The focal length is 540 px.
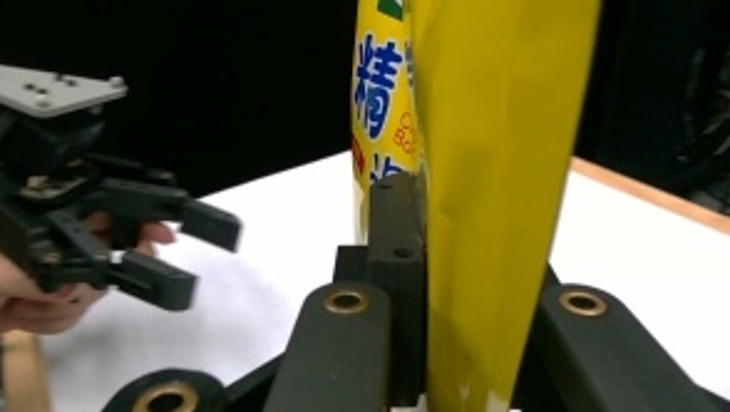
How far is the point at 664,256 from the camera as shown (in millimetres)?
424

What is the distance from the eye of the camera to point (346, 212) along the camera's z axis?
529 mm

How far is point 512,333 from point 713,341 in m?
0.362

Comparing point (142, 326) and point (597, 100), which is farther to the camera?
point (597, 100)

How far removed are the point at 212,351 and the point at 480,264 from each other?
0.356 m

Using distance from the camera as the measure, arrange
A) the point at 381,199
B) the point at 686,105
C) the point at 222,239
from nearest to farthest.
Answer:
the point at 381,199, the point at 222,239, the point at 686,105

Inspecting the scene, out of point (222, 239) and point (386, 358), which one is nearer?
point (386, 358)

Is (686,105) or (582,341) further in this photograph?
(686,105)

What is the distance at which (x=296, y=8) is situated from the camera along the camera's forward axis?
114.6cm

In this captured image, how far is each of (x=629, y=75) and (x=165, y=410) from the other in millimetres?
1691

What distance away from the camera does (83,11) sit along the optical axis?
0.949m

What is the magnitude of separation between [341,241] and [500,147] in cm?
43.4

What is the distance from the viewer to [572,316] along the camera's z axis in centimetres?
6.9

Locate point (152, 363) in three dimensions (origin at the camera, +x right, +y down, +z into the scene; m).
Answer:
(-0.146, 0.109, 0.378)

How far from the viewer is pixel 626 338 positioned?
0.065 metres

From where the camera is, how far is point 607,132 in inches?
63.47

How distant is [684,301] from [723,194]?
5.359 feet

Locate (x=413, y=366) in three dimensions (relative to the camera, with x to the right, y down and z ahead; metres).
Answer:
(0.008, 0.025, 0.083)

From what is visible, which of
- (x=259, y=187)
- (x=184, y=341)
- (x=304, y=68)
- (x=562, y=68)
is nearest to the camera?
(x=562, y=68)

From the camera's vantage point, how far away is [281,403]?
2.20 inches

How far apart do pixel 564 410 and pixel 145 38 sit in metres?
1.095

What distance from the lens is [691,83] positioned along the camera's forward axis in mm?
1559

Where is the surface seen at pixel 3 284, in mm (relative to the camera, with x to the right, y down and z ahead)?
(-196, 42, 300)
